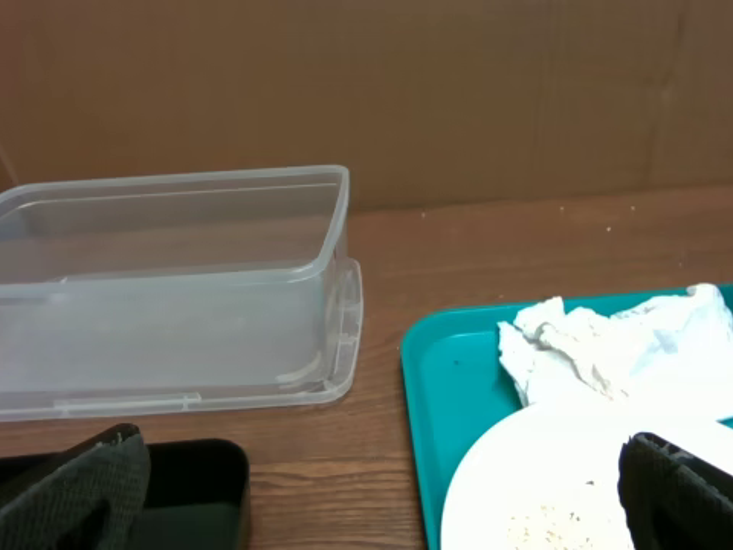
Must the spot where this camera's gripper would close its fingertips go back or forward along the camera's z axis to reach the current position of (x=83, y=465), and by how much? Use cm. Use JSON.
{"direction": "back", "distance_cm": 1.7}

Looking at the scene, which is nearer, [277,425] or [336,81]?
[277,425]

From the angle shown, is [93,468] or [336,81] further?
[336,81]

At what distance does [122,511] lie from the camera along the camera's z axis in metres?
0.09

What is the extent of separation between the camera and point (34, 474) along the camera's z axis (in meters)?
0.07

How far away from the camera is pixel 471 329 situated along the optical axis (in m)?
0.38

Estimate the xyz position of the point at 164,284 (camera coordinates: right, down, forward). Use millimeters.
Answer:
(-119, 6, 297)

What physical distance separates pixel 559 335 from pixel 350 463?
15.8 cm

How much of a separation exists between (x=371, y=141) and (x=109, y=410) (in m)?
0.39

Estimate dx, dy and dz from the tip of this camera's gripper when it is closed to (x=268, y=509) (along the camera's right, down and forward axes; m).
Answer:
(-0.057, 0.094, 0.176)

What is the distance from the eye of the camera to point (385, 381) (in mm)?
352

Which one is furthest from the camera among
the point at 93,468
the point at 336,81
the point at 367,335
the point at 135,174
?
the point at 135,174

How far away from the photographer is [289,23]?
1.692ft

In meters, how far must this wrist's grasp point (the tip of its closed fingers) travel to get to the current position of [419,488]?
0.20

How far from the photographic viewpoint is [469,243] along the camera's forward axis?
1.703ft

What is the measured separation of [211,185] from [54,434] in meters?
0.23

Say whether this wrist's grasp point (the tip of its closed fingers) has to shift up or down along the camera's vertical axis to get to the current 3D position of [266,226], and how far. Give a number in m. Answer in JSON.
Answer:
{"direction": "up", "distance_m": 0.079}

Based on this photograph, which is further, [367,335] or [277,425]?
[367,335]

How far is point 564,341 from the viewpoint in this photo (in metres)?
0.32

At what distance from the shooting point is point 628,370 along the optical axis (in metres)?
0.30

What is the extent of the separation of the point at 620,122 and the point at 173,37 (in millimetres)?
502

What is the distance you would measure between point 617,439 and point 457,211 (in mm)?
366

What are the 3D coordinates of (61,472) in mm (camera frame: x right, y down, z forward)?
(-44, 29, 73)

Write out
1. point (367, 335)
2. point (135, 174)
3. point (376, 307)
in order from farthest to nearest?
point (135, 174) → point (376, 307) → point (367, 335)

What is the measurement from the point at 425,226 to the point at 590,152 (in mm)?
219

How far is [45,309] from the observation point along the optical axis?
0.31 metres

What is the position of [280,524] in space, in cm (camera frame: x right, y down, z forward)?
(-4.5, 13.2, 26.3)
